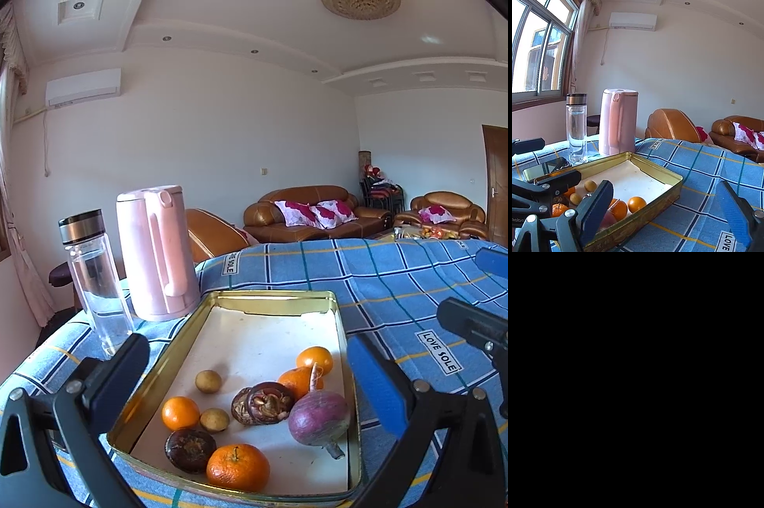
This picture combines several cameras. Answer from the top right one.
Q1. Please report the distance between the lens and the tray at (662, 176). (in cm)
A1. 35.5 cm

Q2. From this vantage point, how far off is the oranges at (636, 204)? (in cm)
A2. 24.1 cm

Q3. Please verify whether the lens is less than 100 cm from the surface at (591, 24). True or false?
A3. False

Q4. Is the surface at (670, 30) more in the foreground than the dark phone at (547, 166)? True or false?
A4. False

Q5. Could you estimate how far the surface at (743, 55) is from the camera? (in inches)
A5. 89.6 in

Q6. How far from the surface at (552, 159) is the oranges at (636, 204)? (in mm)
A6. 341 mm

